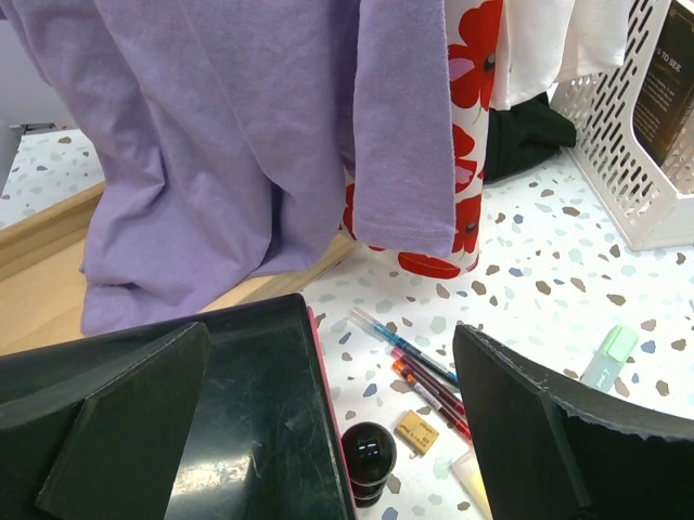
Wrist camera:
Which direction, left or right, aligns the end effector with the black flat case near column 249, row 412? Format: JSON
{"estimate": "left"}

